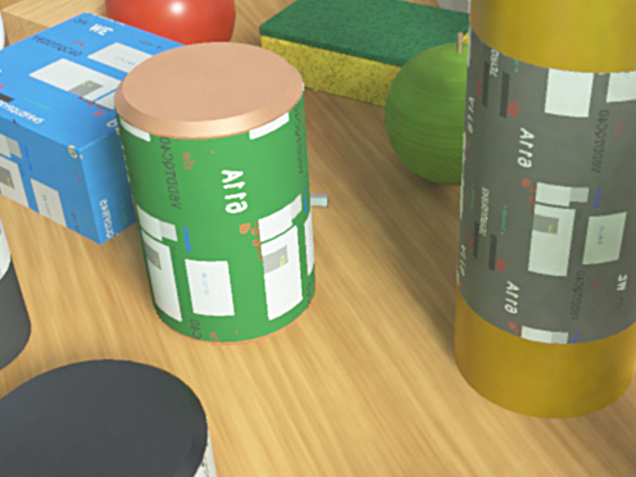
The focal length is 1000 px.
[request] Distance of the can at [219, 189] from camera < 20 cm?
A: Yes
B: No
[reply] B: No
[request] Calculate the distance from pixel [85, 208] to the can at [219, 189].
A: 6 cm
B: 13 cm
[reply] B: 13 cm
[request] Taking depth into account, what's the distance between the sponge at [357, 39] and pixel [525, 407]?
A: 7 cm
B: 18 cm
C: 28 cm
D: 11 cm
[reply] C: 28 cm
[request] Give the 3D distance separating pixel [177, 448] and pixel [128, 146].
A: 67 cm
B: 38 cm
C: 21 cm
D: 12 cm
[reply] D: 12 cm
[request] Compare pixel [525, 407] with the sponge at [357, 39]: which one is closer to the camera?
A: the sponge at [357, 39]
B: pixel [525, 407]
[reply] B: pixel [525, 407]
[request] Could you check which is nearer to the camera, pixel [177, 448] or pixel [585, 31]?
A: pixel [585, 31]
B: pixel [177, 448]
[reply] A: pixel [585, 31]
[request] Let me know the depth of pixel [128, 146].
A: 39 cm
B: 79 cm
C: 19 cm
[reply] A: 39 cm
